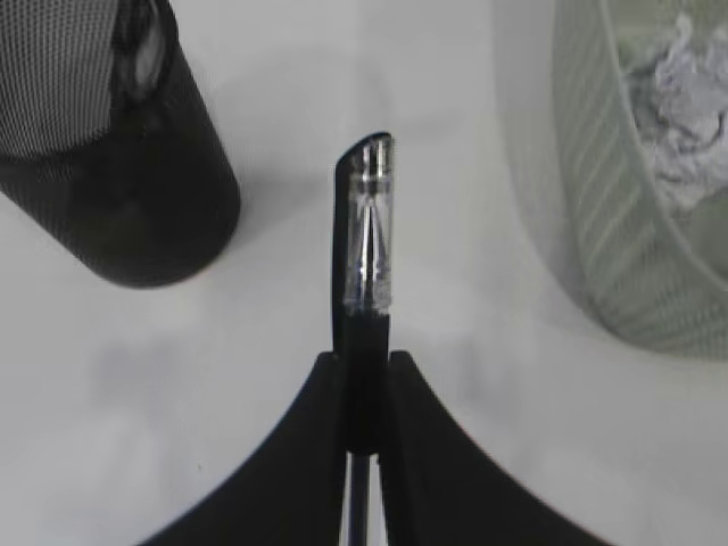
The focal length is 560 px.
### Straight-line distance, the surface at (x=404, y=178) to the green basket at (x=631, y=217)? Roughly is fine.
121 mm

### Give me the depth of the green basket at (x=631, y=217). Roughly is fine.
177 mm

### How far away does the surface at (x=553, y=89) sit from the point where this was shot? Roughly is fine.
289 mm

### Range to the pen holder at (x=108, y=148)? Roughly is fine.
168 mm

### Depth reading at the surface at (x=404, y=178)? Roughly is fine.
276 mm

